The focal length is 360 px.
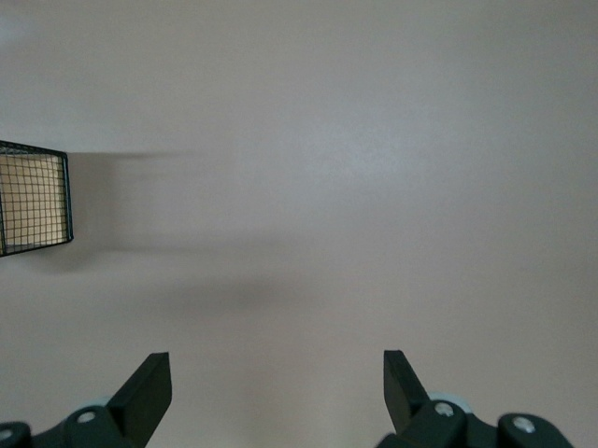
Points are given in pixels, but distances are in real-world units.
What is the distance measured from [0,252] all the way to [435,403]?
25.95 inches

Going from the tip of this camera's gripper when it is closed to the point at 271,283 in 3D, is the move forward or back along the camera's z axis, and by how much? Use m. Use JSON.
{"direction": "forward", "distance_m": 0.482}

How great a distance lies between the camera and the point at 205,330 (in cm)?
65.6

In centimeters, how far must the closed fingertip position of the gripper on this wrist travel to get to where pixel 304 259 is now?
47.6

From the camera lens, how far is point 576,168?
2.016 ft

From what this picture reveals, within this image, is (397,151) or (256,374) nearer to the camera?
(397,151)

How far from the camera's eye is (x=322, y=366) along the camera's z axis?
65.9cm

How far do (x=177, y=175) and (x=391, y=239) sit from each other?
392mm

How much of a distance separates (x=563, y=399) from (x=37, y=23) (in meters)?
1.140

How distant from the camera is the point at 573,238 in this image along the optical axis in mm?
627

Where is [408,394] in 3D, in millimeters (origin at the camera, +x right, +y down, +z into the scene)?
(34, 54, 115)

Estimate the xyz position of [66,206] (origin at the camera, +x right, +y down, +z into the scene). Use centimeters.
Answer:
(-41.3, -3.3, 63.1)

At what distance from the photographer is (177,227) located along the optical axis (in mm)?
638

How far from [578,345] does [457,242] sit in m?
0.295

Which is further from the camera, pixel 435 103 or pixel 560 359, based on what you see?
pixel 560 359

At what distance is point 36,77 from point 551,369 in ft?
3.437

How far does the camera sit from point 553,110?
606mm

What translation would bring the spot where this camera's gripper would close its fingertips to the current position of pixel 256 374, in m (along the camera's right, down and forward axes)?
(-0.072, 0.215, 0.499)

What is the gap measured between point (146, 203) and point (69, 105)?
0.213 metres

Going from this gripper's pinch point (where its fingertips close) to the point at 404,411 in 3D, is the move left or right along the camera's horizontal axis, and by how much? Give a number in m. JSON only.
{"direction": "right", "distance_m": 0.045}

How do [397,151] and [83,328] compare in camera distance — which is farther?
[83,328]

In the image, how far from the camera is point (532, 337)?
25.45 inches

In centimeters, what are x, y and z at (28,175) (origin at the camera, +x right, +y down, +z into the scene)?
(-45.9, -8.4, 60.2)

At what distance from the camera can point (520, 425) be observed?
9.4 cm

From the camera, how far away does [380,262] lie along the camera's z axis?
638 millimetres
